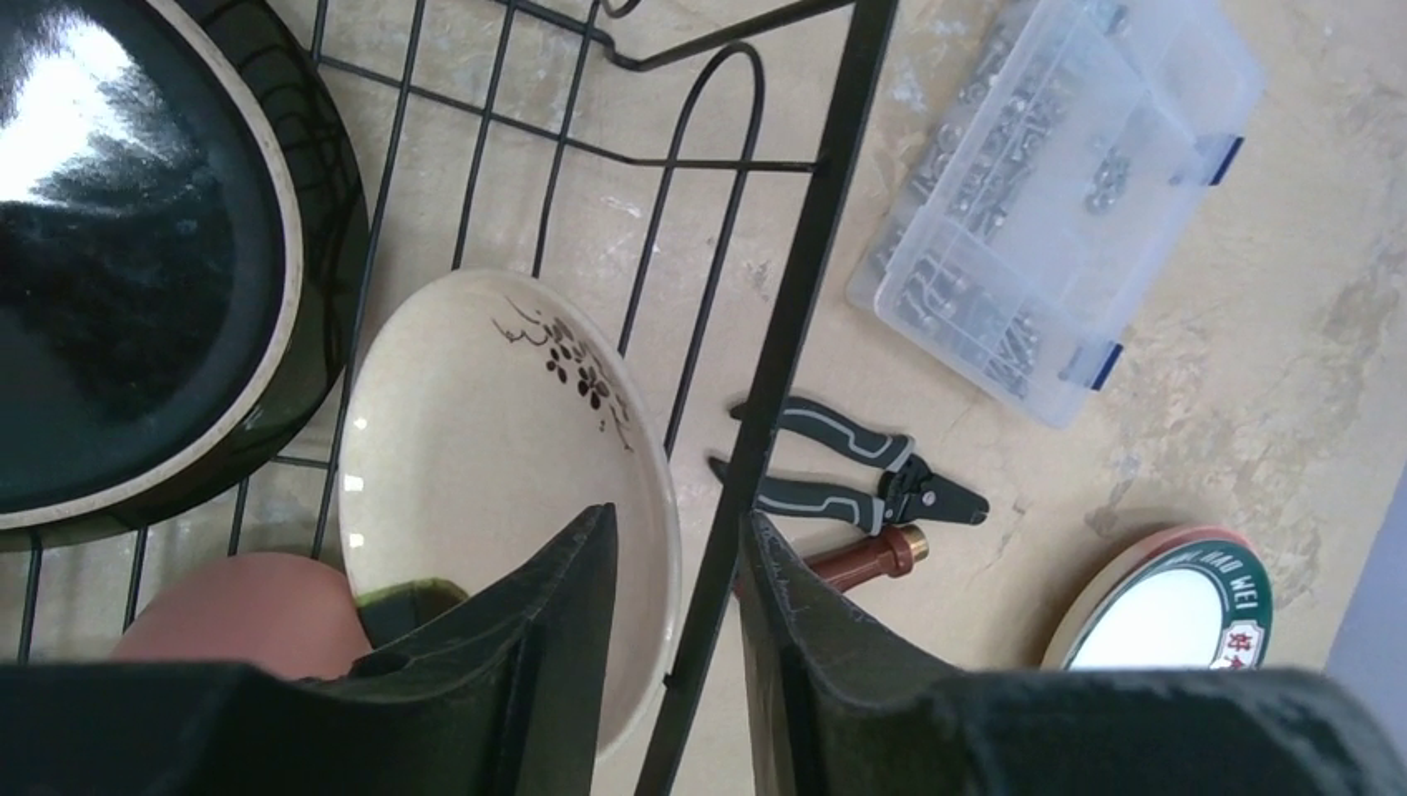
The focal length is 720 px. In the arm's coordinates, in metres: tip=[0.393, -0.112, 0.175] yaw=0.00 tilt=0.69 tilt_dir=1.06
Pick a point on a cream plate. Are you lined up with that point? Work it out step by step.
Cream plate: pixel (500, 438)
Spot straight below the gripper: (618, 451)
Error right in the picture ≈ -0.026 m
Error up in the picture ≈ -0.008 m
Picture right, in the arm's axes = (cos(yaw), sin(yaw)) = (cos(0.00), sin(0.00)) = (1.000, 0.000)
Picture up, in the arm's axes = (-sin(yaw), cos(yaw)) = (0.000, 1.000)
Move = error right × picture right + error up × picture up = -0.026 × (1.000, 0.000) + (-0.008) × (0.000, 1.000) = (-0.026, -0.008) m
Target = tip + move = (0.393, -0.112) + (-0.026, -0.008) = (0.367, -0.120) m
Distance to move = √((-0.026)² + (-0.008)²) = 0.027 m
Lined up (within 0.02 m)? 0.027 ≥ 0.02, so no
